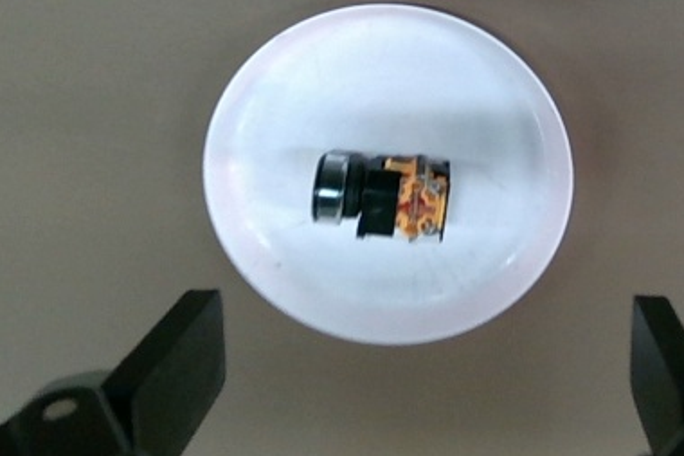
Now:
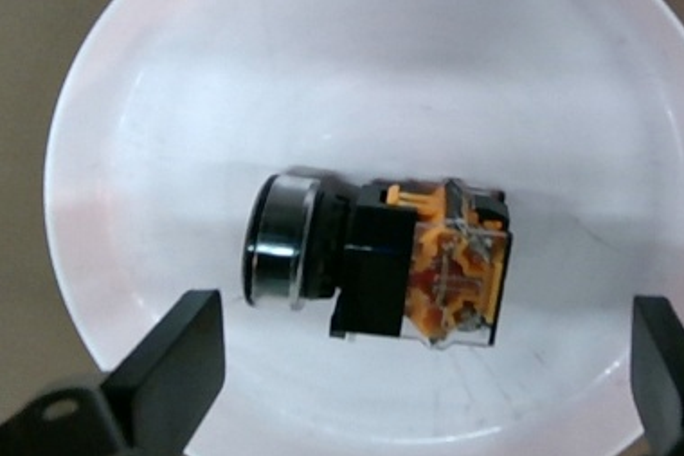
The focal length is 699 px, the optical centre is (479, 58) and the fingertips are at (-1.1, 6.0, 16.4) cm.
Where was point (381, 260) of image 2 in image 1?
[383, 198]
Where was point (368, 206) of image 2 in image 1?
[375, 170]
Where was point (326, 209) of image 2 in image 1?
[353, 172]
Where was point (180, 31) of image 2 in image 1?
[273, 77]
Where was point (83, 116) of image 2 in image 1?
[222, 126]
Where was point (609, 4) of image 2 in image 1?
[501, 63]
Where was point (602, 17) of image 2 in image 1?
[498, 68]
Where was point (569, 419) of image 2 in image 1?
[489, 287]
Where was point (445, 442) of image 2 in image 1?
[421, 302]
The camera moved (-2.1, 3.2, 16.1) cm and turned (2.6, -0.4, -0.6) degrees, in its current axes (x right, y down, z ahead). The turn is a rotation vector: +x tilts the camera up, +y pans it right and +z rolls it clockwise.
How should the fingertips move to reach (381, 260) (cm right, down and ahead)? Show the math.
Same point in image 1: (383, 198)
Lens distortion: small
Without the rotation = (383, 198) rotated by (-2.6, 0.4, 0.6) degrees = (385, 230)
Parallax in y = 230 - 260 = -30 px
Pixels from centre = 230 - 58 = 172 px
Depth = (focal length * move down - pixels from centre * move ahead) / parallax = (699 * 3.2 - 172 * 16.1) / (-30) = (2236.8 - 2769.2) / (-30) = -532.4 / (-30) = 17.7 cm
Right of the camera = (x - centre x) * depth / focal length = (381 - 479) * 17.7 / 699 = -2.5 cm
Down from the camera = (y - centre y) * depth / focal length = (260 - 58) * 17.7 / 699 = 5.1 cm
From the fingertips = (right, down, depth) - fingertips = (-2.5, 5.1, 17.7) - (-1.1, 6.0, 16.4) = (-1.4, -0.9, 1.3) cm
Between the fingers? maybe
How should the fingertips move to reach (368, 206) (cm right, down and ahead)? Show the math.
Same point in image 1: (375, 170)
Lens distortion: small, but the shift is too small to rely on once the turn is undone
Depth: about 17.8 cm
Right of the camera = (x - centre x) * depth / focal length = (368 - 479) * 17.8 / 699 = -2.8 cm
Down from the camera = (y - centre y) * depth / focal length = (206 - 58) * 17.8 / 699 = 3.8 cm
From the fingertips = (right, down, depth) - fingertips = (-2.8, 3.8, 17.8) - (-1.1, 6.0, 16.4) = (-1.7, -2.2, 1.4) cm
Between the fingers? no
